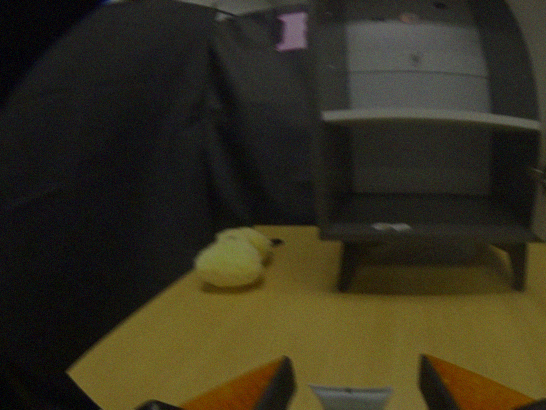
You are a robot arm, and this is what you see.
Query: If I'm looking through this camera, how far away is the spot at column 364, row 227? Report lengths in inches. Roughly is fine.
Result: Approx. 16 inches.
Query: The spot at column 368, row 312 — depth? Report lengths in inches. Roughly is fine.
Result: Approx. 14 inches.
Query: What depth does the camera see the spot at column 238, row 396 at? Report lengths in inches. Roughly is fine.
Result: Approx. 3 inches.
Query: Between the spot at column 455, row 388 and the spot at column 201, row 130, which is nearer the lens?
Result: The spot at column 455, row 388.
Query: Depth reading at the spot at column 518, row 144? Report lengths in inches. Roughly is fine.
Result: Approx. 12 inches.
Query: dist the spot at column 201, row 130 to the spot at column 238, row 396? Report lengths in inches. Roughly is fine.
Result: Approx. 35 inches.
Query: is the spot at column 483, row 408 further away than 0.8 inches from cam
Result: Yes.
